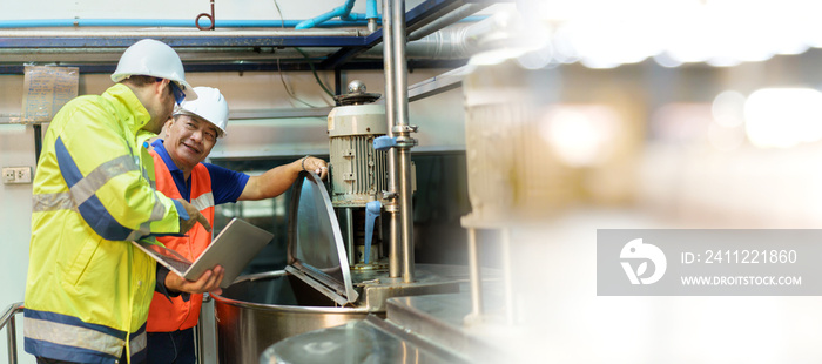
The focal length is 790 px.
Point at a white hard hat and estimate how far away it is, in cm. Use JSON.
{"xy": [153, 65], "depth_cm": 216.0}
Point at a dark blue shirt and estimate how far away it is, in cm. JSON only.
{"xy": [219, 179], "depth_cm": 285.6}
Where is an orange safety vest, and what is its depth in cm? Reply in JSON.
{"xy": [184, 247], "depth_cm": 248.0}
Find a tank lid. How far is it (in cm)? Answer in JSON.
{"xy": [317, 242], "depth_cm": 260.6}
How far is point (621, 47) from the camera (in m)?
1.326
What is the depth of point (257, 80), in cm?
349.8
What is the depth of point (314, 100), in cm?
354.8
